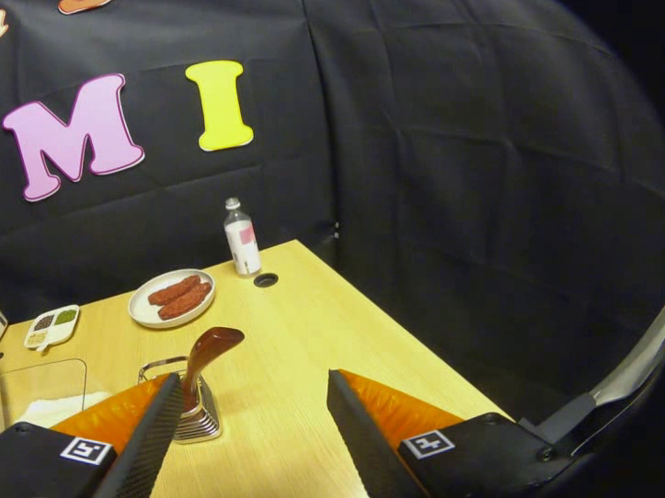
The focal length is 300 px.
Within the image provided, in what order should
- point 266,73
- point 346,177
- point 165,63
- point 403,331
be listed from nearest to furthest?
point 403,331 → point 165,63 → point 266,73 → point 346,177

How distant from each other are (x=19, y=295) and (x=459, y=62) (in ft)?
4.709

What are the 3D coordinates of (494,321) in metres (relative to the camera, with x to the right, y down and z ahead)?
(0.489, 0.226, 0.750)

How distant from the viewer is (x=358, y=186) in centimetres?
98.0

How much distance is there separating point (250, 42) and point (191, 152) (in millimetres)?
474

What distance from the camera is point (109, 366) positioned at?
38.1cm

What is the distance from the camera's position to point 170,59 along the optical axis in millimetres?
576

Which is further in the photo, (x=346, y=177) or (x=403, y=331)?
(x=346, y=177)

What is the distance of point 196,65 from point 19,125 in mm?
541

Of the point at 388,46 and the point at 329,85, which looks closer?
the point at 388,46

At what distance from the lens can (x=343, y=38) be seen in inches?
29.54

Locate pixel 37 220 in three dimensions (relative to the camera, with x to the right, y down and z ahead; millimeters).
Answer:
(-750, -92, 479)

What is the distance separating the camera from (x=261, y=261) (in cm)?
72.1

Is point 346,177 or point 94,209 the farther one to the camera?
point 346,177

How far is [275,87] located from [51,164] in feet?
2.351

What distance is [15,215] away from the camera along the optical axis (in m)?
0.428

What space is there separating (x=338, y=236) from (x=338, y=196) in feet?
0.581

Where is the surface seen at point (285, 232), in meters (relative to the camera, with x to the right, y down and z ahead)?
(-0.155, -0.064, 0.980)

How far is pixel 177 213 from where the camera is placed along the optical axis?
73.3 cm

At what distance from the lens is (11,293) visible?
46.1 cm

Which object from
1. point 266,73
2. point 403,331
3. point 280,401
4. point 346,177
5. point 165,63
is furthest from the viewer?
point 346,177

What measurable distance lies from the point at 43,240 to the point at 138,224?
0.955ft

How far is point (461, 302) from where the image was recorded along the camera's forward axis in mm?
825
